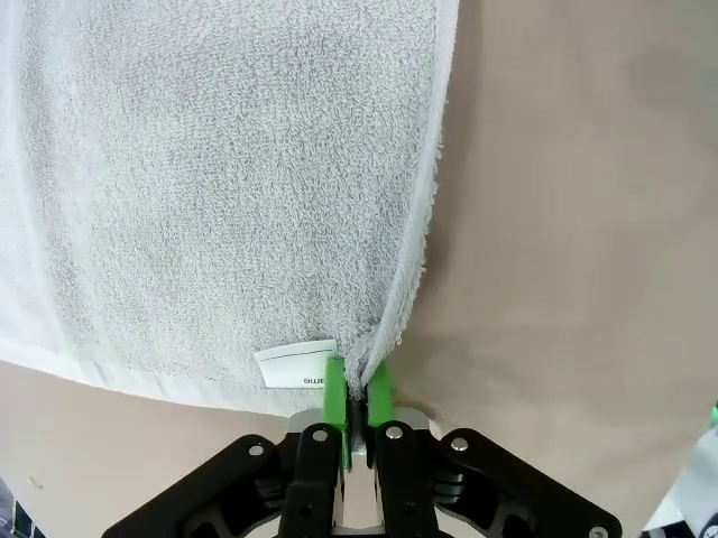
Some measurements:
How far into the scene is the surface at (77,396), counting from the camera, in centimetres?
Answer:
I'd say 19.0 centimetres.
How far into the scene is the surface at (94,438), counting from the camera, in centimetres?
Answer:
I'd say 20.3 centimetres.
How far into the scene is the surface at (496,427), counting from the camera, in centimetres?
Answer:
I'd say 16.0 centimetres.
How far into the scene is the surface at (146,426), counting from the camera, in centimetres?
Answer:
I'd say 18.8 centimetres.
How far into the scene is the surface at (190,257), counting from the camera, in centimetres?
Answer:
I'd say 14.3 centimetres.
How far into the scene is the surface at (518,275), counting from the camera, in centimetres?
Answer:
I'd say 13.5 centimetres.
